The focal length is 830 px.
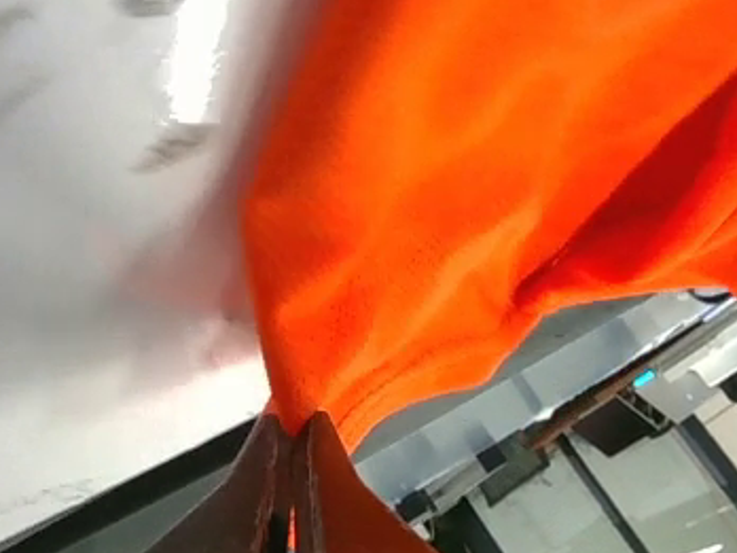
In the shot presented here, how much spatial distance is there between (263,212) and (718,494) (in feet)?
15.24

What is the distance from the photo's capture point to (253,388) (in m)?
0.21

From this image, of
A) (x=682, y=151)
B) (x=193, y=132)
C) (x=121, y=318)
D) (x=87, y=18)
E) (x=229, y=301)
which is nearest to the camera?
(x=87, y=18)

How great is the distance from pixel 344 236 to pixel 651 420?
358.3 centimetres

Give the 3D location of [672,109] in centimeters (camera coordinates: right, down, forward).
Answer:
(5.6, -3.1, 15.9)

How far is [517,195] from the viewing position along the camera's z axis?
0.511ft

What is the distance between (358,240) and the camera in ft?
0.43

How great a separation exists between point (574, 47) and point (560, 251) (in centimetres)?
7.6

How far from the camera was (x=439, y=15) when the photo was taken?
0.324 ft

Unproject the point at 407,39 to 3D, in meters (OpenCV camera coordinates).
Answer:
(0.004, -0.028, 0.099)

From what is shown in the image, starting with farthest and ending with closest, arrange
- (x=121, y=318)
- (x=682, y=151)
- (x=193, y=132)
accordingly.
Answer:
(x=682, y=151), (x=121, y=318), (x=193, y=132)

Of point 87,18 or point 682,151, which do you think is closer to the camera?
point 87,18

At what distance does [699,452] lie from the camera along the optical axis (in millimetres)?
4316

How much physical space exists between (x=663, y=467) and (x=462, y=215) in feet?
14.96

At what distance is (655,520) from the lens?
14.021 ft

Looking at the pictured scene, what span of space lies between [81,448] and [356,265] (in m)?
0.08

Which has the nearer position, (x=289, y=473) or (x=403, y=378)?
(x=289, y=473)

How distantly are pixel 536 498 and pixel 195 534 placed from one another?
4515 mm

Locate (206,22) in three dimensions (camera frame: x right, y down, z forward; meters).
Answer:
(-0.017, -0.026, 0.085)

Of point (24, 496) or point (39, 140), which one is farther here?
point (24, 496)

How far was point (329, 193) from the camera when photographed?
11.8cm

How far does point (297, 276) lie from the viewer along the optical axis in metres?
0.13

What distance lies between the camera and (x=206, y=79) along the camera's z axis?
92mm
